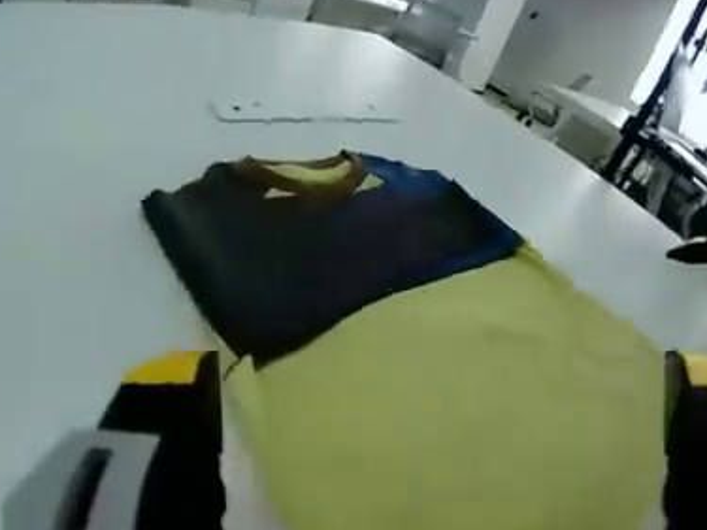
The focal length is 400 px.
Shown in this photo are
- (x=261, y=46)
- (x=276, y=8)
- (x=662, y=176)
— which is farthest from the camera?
(x=276, y=8)

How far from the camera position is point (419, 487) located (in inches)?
7.39

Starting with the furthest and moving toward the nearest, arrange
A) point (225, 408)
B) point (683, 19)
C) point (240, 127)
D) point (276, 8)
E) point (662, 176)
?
1. point (683, 19)
2. point (276, 8)
3. point (662, 176)
4. point (240, 127)
5. point (225, 408)

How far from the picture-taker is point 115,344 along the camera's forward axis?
196mm

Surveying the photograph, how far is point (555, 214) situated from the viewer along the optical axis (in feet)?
1.67

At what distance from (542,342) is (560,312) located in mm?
57

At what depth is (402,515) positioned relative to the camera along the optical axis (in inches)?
6.82

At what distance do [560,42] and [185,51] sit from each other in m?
5.19

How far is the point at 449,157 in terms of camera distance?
539 mm

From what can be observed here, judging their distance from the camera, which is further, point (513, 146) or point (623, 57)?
point (623, 57)

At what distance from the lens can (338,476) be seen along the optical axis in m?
0.18

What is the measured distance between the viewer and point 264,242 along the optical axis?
0.945ft

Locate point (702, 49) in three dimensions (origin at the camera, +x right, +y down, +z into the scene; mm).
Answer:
(1635, -971, 1127)

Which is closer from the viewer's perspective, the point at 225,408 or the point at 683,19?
the point at 225,408

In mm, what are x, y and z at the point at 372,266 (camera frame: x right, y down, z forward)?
(14, 1, 306)

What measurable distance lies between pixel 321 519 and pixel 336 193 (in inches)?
11.03

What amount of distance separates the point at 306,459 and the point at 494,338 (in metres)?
0.17

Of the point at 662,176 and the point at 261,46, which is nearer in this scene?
the point at 261,46

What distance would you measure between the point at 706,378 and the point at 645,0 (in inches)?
216.39

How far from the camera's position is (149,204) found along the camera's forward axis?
27.4 centimetres

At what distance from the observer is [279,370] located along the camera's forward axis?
8.64 inches

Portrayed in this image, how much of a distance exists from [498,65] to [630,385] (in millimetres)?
5498

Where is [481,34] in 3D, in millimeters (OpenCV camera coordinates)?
(1394, -2610, 3807)
